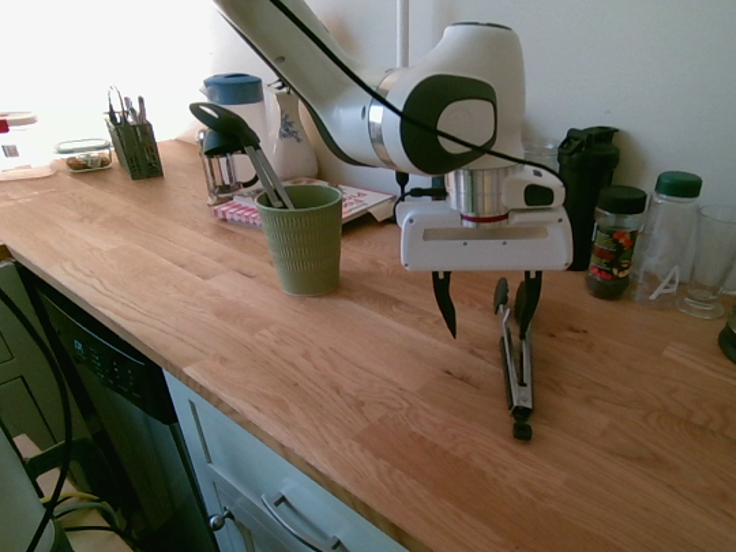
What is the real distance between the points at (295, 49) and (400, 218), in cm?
20.9
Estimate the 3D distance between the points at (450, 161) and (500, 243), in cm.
14.7
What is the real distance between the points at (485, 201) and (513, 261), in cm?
8.6
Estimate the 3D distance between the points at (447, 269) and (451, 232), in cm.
4.5
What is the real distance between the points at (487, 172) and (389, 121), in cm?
12.4
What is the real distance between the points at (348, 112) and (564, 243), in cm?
26.7
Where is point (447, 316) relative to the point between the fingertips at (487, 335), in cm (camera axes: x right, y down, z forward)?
-5.1, -2.4, -1.7
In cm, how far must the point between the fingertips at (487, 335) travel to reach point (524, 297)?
7.6
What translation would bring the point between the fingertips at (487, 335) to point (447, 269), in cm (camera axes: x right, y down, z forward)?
-5.3, -8.0, -5.4
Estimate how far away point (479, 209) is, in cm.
56.5
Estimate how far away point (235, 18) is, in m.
0.422
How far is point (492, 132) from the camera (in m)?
0.503
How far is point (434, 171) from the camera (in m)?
0.491
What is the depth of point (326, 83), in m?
0.515
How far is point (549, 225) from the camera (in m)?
0.588
